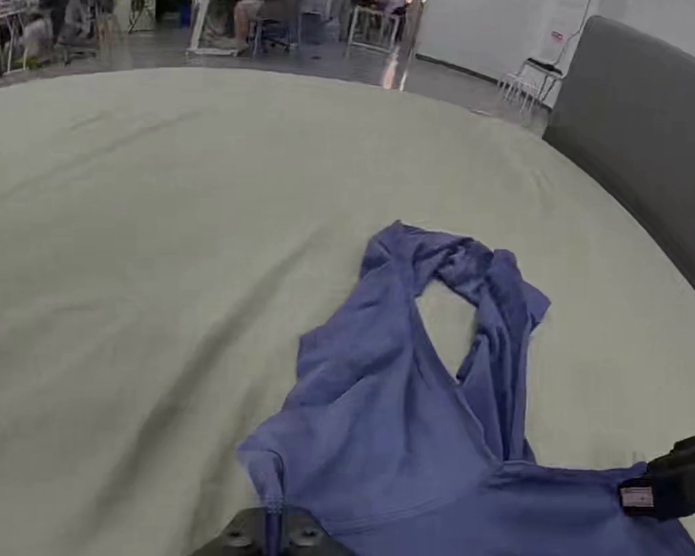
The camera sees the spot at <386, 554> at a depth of 6.1 inches.
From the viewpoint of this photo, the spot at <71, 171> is 15.5 inches away.
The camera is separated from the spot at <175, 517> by 6.4 inches.
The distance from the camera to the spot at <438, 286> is 14.6 inches.
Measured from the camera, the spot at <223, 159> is 18.7 inches away.
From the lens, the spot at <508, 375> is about 11.4 inches away.
